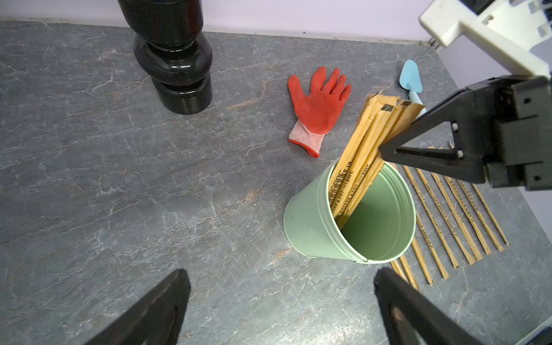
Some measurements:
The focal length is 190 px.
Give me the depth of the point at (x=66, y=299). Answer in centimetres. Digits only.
23.2
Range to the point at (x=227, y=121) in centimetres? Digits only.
36.5
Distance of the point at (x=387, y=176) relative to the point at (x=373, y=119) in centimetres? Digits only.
8.5
